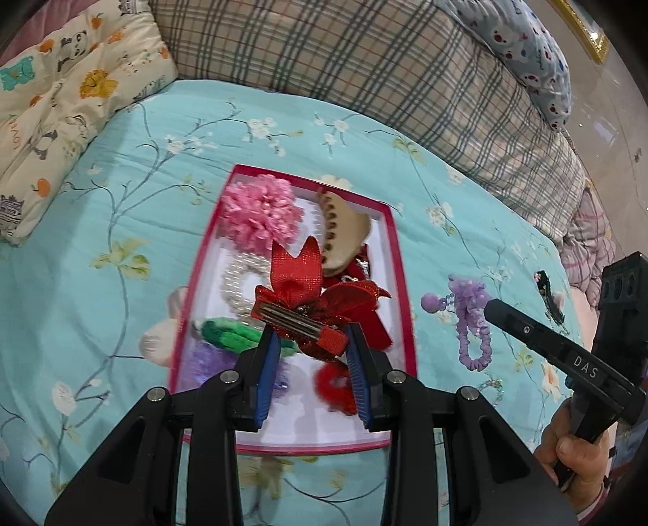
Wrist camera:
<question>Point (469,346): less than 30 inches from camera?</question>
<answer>Yes</answer>
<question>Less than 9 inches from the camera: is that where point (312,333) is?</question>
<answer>Yes</answer>
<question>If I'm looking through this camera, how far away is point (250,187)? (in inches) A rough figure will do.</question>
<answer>10 inches</answer>
